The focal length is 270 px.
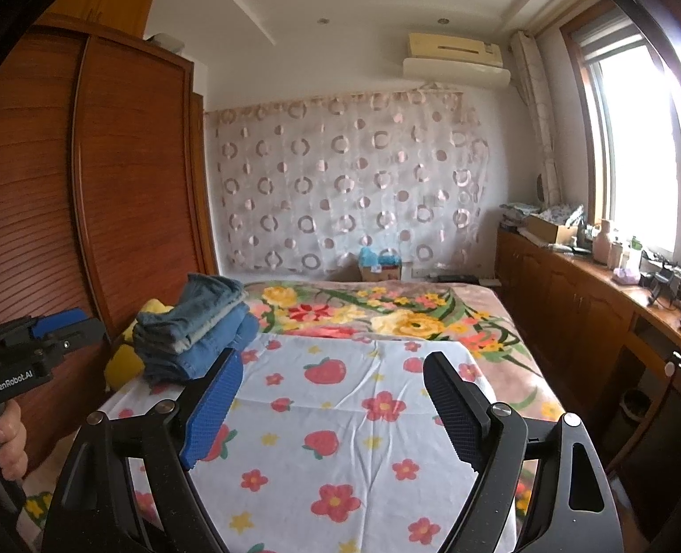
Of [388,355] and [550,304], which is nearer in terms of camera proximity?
[388,355]

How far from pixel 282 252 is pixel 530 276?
1931mm

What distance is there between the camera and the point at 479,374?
43.2 cm

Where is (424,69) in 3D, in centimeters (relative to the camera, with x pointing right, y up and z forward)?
(62.8, 152.4, 150.8)

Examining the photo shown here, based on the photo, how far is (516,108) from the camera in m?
1.599

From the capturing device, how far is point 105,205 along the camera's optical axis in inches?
27.13

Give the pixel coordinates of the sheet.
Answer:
(340,428)

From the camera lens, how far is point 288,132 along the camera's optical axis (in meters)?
1.928

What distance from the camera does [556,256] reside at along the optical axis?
1197mm

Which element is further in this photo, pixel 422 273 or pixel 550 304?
pixel 422 273

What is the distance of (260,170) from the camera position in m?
2.052

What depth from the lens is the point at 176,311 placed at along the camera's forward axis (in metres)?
0.461

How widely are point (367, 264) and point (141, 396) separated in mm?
1826

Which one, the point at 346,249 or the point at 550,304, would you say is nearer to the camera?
the point at 550,304

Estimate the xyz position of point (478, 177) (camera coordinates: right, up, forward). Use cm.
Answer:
(108.6, 78.1, 184.9)

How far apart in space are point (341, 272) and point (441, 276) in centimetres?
83.0

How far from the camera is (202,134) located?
1.925m

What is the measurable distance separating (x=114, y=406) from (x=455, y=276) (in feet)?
7.215
